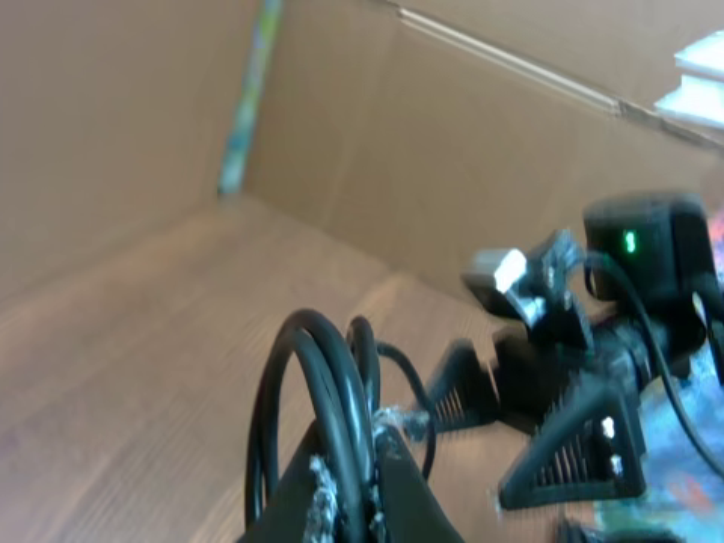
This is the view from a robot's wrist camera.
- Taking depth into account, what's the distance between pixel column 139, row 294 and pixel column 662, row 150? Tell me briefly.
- About 32.3 in apart.
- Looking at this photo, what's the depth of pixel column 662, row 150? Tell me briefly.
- 29.8 in, roughly.
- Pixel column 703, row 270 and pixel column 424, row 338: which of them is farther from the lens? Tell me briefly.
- I'd go with pixel column 424, row 338.
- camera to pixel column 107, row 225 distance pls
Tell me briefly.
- Around 28.9 in.
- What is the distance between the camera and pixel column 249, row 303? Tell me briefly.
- Around 30.2 in.
